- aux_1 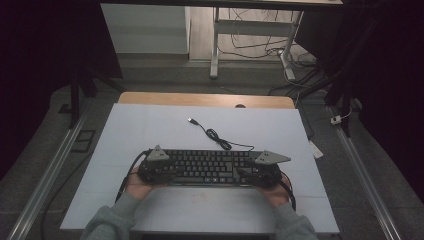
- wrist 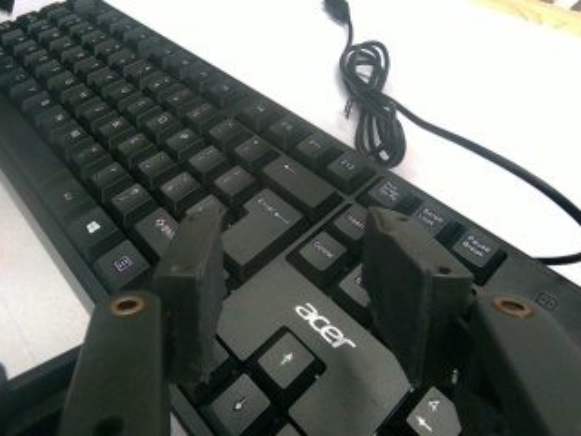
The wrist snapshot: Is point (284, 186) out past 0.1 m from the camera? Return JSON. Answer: {"answer": true}
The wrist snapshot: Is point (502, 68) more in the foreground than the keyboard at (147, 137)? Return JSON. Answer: {"answer": false}
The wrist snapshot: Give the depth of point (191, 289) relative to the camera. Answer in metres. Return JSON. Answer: {"answer_m": 0.073}
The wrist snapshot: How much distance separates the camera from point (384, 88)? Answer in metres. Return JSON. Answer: {"answer_m": 0.257}
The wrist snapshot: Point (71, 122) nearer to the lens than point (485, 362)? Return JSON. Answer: {"answer": false}
